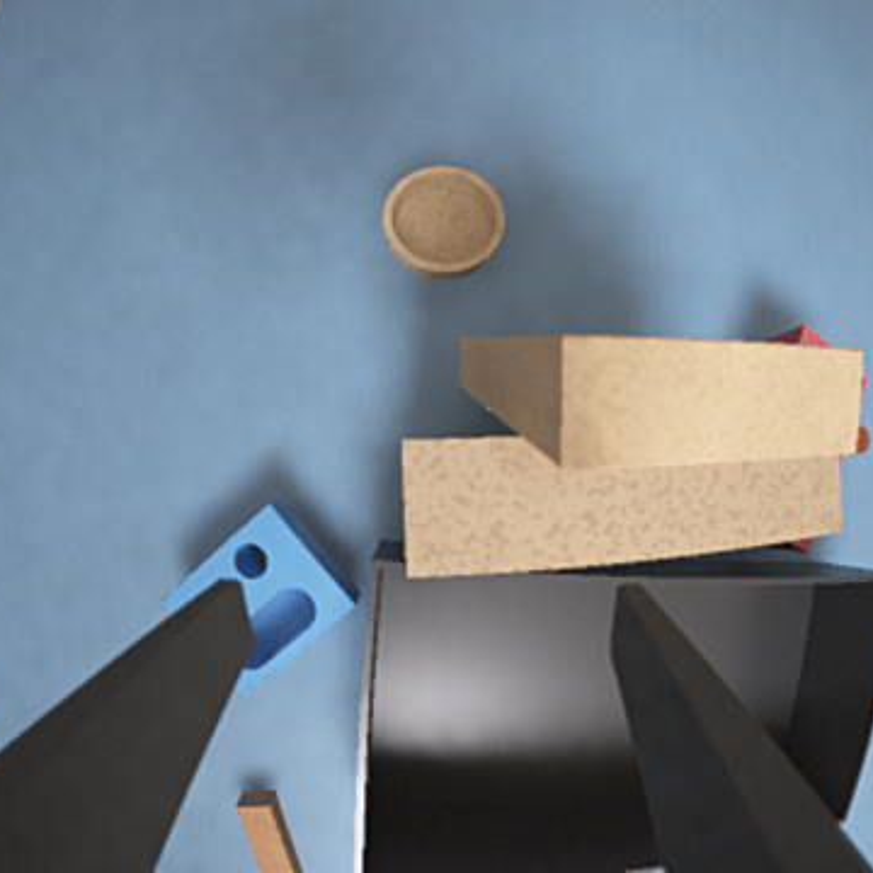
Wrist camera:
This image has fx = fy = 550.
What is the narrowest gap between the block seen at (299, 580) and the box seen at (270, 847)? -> around 65 millimeters
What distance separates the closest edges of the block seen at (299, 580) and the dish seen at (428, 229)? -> around 124 millimeters
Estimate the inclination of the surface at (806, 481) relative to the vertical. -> around 90°
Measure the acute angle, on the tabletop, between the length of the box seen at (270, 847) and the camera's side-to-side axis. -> around 82°
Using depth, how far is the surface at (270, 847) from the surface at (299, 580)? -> around 151 millimeters
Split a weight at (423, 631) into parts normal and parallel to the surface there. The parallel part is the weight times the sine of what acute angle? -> around 0°
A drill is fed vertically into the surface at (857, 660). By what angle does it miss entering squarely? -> around 90°
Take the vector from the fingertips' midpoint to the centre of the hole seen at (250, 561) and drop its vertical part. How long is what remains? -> around 70 millimeters
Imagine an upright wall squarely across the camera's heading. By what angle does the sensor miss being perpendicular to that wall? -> around 6°
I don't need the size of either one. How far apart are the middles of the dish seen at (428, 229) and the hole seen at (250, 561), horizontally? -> around 179 millimeters
